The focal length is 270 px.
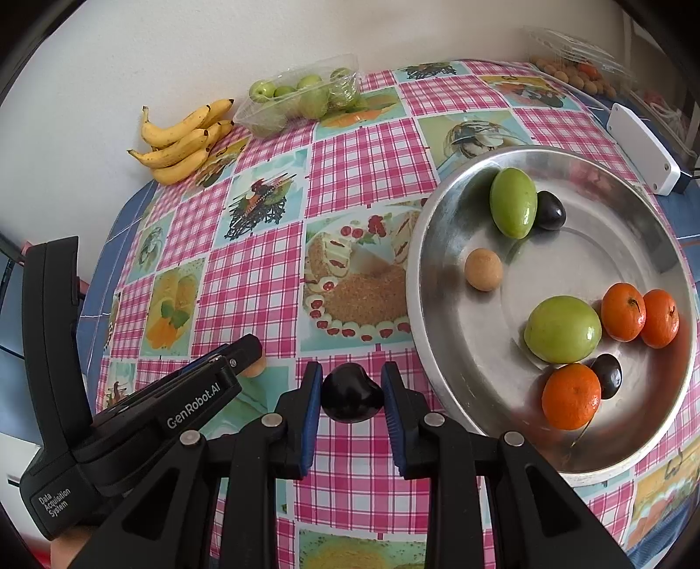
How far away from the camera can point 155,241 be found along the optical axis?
345 millimetres

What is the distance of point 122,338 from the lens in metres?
0.293

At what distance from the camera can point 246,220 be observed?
26.7 cm

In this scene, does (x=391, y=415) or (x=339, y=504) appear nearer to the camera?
(x=391, y=415)

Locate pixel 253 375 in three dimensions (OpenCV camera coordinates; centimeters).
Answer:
(-7.1, 5.5, 18.4)

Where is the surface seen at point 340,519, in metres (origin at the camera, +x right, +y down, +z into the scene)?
(-0.005, 0.142, 0.131)

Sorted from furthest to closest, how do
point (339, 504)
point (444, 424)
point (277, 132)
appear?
point (277, 132) > point (339, 504) > point (444, 424)

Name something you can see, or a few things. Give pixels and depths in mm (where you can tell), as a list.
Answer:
- tan round fruit (482, 269): 145 mm
- green apple (561, 328): 107 mm
- brown fruit (255, 369)
- dark plum (351, 398): 103 mm
- white box (643, 146)
- green oval fruit (513, 201): 141 mm

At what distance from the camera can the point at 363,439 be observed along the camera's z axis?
151 millimetres

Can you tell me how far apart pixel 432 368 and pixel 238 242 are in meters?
0.223

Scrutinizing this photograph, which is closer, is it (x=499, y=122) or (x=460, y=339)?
(x=460, y=339)

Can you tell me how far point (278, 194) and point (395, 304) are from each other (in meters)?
0.182

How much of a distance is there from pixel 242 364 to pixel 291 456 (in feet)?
0.336

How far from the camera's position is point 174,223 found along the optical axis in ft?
1.101

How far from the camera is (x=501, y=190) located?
148 millimetres

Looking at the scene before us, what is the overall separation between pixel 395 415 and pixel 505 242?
14.8 centimetres

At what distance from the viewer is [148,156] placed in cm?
35.2

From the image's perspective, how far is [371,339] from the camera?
174 mm
